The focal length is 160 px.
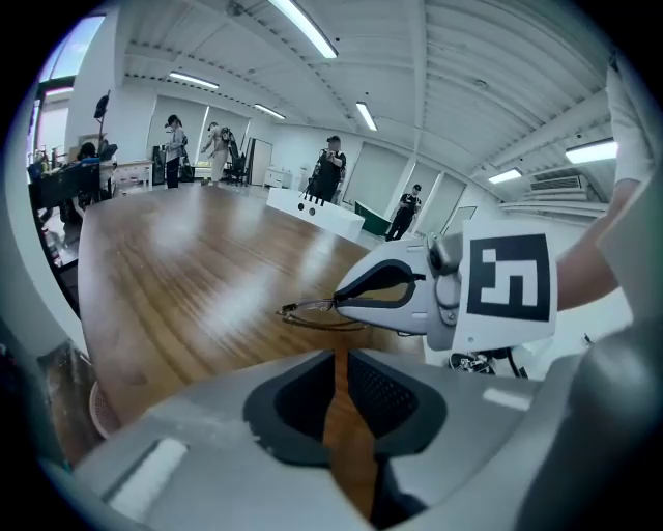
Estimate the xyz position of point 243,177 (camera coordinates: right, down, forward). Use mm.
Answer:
(-3143, -3124, 4437)

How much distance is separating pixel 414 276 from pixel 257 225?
0.39 meters

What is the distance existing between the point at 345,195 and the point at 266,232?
15.730 feet

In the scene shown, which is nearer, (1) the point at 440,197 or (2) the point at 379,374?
(2) the point at 379,374

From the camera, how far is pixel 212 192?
0.51 metres

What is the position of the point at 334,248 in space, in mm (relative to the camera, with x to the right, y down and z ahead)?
(-6, -58, 424)

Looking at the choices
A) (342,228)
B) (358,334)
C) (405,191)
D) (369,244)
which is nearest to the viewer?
(358,334)

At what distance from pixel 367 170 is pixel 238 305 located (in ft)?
16.33

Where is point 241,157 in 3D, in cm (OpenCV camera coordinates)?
(-304.5, -363.1, 396.3)

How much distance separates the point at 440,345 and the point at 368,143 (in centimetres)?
524.3

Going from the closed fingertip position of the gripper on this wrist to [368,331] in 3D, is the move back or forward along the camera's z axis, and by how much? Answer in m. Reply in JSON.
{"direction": "forward", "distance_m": 0.100}

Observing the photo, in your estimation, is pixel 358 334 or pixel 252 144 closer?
pixel 358 334

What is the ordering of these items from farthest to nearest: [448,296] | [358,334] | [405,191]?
[405,191] > [358,334] > [448,296]

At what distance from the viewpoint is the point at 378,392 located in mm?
76

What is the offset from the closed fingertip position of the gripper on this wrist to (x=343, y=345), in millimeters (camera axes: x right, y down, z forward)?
(0, 38, 66)

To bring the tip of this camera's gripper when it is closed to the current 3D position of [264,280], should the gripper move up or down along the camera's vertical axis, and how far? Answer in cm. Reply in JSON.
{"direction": "up", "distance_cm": 3.7}

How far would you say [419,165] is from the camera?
138.00 inches

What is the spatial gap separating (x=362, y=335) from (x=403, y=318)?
84mm

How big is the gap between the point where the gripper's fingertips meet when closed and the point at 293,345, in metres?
0.07

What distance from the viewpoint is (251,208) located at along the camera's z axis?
47.6cm

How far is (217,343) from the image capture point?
0.396 ft

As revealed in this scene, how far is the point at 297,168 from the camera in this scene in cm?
454.1

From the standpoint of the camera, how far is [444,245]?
0.370 ft

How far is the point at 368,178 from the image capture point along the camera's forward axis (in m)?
4.15

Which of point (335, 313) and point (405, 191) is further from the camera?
point (405, 191)

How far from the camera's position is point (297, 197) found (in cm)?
207.2

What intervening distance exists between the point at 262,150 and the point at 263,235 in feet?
20.14
